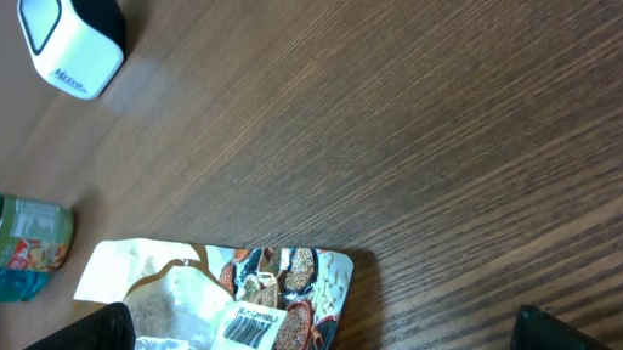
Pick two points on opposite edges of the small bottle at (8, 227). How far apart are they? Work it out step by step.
Actual size ≈ 6.3 cm
Endpoints: (2, 268), (14, 196)
Size in the image = √((14 − 2)² + (268 − 196)²) = 73 px
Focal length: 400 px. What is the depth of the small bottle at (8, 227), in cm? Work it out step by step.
Depth = focal length × actual size ÷ size in the image = 400 × 6.3 ÷ 73 = 34.5 cm
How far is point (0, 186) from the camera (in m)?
0.692
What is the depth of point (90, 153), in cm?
40.7
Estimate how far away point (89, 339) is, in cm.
7.7
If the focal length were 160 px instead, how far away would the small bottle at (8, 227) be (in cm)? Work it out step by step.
Depth = focal length × actual size ÷ size in the image = 160 × 6.3 ÷ 73 = 13.8 cm
